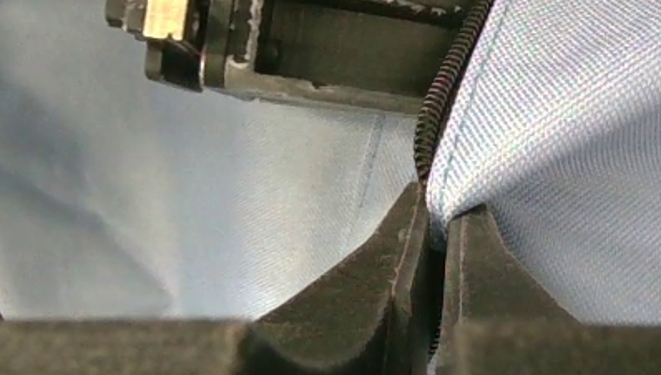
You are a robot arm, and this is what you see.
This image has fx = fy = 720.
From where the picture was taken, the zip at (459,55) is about 13.7 centimeters away.
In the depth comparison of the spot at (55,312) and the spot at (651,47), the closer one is the spot at (651,47).
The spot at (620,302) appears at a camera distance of 17.1 centimeters.
